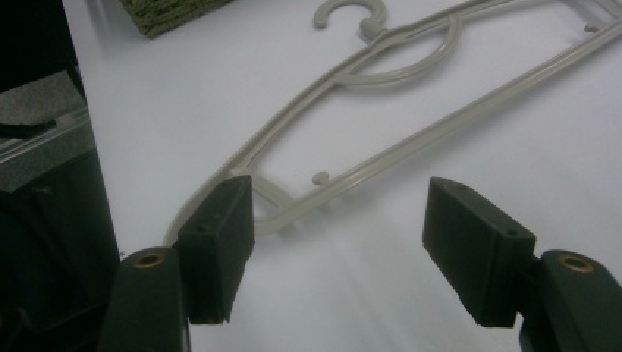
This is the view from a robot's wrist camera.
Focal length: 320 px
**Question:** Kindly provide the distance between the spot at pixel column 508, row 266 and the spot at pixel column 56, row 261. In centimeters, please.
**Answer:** roughly 33.4 cm

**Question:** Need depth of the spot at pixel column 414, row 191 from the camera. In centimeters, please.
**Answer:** roughly 19.6 cm

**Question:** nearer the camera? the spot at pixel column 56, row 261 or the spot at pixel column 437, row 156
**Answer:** the spot at pixel column 437, row 156

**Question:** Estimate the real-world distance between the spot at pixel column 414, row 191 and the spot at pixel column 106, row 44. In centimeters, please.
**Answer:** roughly 33.3 cm

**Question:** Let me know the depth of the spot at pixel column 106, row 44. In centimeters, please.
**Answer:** roughly 32.3 cm

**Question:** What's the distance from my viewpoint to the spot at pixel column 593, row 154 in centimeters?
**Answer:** roughly 19.1 cm

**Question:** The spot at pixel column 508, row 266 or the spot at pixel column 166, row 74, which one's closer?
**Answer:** the spot at pixel column 508, row 266

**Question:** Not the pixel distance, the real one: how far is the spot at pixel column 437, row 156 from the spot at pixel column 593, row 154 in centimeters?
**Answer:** roughly 9.0 cm

